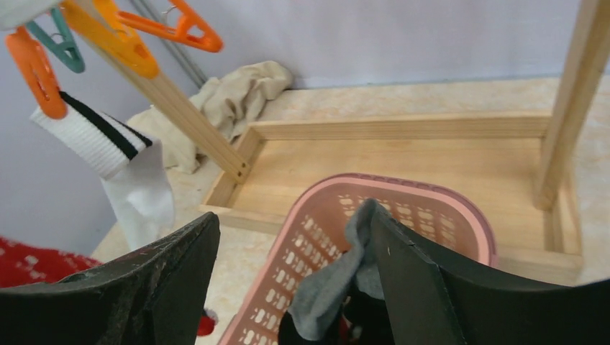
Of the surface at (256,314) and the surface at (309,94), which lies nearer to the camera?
The surface at (256,314)
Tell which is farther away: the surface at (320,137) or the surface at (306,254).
The surface at (320,137)
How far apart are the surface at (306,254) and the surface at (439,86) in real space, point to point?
46.0 cm
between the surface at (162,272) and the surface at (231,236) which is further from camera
The surface at (231,236)
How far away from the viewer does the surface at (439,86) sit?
62.2 cm
